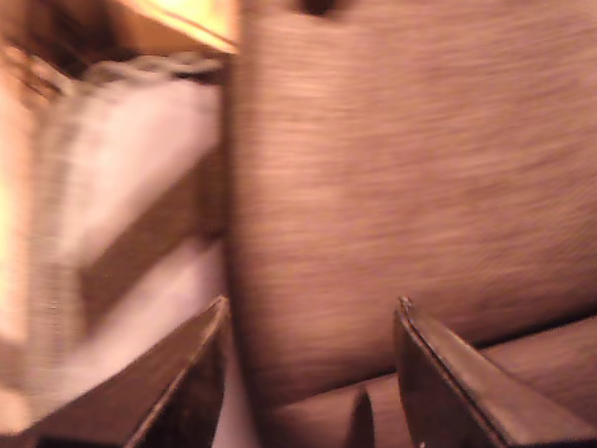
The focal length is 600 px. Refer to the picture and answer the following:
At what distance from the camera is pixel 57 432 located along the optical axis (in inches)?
3.05

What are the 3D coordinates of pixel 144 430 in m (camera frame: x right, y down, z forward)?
(-0.021, 0.027, 0.082)

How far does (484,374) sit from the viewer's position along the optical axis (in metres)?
0.096

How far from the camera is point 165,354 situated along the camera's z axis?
0.102 meters

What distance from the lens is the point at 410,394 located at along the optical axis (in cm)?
11.7

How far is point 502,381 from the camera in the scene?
94 mm

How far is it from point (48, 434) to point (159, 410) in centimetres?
1.6

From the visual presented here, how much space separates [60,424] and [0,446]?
0.024 meters

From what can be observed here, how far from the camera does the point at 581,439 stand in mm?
73

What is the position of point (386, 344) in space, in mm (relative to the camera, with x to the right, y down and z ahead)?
(30, 42, 210)

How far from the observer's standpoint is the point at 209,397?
4.43 inches

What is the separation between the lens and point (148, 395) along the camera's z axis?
0.089 meters

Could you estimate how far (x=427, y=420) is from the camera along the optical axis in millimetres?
108

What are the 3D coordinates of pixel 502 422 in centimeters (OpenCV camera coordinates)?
(2.8, 2.7, 8.3)
